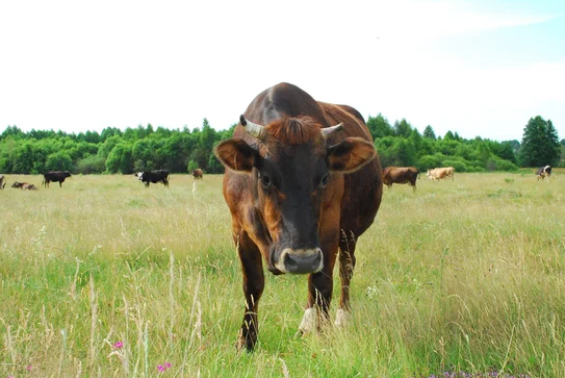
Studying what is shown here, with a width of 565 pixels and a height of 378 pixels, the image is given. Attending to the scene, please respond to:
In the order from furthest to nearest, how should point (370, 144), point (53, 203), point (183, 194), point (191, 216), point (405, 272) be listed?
point (183, 194)
point (53, 203)
point (191, 216)
point (405, 272)
point (370, 144)

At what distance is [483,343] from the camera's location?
3410 millimetres

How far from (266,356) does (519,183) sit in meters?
30.3

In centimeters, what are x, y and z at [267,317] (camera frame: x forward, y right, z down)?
(508, -15, 130)

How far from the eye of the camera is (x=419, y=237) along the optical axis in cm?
870

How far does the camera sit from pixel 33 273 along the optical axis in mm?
5562

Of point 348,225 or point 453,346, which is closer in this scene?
point 453,346

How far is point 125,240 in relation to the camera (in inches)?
294

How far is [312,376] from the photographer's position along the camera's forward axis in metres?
3.24

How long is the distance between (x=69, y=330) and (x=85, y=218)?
8387mm

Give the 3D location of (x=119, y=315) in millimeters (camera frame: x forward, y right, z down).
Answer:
(4441, -1445, 1115)

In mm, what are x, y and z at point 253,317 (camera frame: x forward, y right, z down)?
(4352, -254, 1117)

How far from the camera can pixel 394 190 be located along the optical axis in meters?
30.5

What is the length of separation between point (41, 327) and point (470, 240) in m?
5.70

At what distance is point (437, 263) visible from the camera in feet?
21.7

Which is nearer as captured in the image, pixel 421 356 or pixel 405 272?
pixel 421 356

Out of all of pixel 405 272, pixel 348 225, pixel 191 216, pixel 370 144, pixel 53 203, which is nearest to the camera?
pixel 370 144

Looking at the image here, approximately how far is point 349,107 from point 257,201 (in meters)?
4.20

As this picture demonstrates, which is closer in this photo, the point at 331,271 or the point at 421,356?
the point at 421,356

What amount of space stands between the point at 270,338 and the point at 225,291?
100 cm

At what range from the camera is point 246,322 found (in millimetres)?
4283

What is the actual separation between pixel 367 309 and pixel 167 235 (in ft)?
14.0

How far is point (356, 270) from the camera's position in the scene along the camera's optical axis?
22.0 feet
